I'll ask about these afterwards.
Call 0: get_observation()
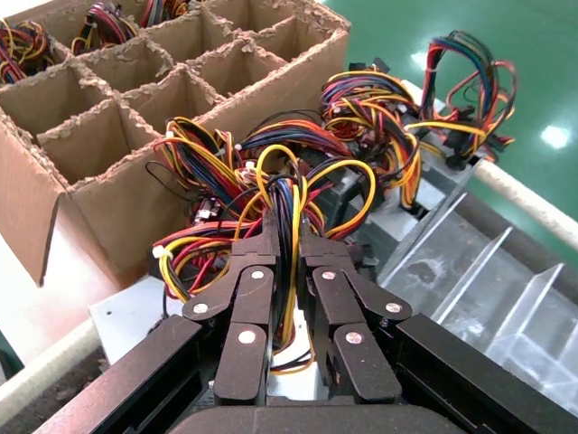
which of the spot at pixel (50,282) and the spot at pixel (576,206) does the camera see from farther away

The spot at pixel (576,206).

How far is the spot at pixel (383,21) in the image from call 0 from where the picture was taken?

2032mm.

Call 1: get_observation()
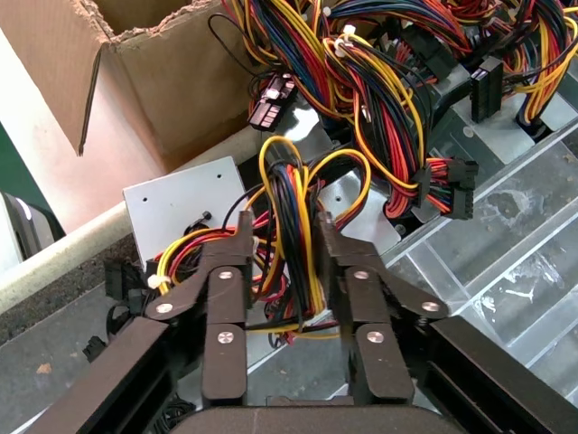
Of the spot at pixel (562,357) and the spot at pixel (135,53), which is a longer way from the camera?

The spot at pixel (562,357).

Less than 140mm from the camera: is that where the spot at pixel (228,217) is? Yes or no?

No.

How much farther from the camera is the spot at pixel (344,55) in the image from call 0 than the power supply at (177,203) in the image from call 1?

240mm.

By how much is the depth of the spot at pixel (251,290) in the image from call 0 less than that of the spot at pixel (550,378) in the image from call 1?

315mm.

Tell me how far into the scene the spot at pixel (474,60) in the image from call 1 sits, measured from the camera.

326mm.

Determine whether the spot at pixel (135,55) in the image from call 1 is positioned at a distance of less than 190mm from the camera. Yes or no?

No.

